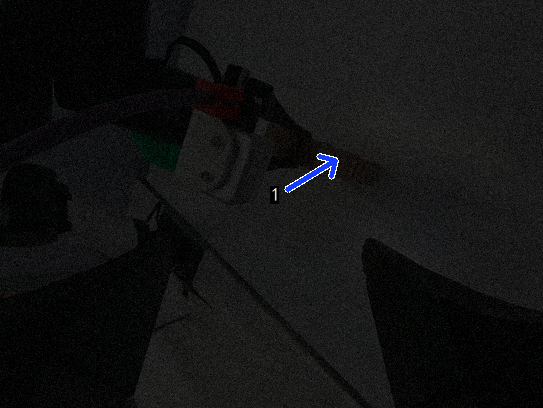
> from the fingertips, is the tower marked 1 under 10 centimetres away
nope
